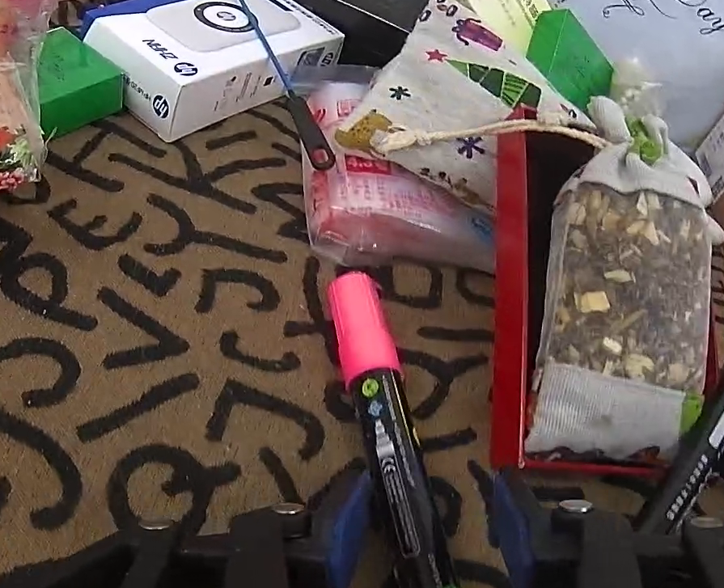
As seen in the photo, which lies farther from the camera: the spot at <102, 353> or the spot at <11, 490>? the spot at <102, 353>
At which pixel can you see a pink-capped black marker, and how far away, in centimeters? <388, 430>, 16 cm
For this image, determine the depth of the printed pouch at <465, 107>. A rough figure will do. 24 cm
Along the viewing direction, how far away is the spot at <20, 92>? A rough figure will do. 18 cm
Give the pixel coordinates of the white HP box. <214, 50>
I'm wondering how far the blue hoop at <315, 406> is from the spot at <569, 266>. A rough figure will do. not found
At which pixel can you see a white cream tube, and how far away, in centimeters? no white cream tube in view
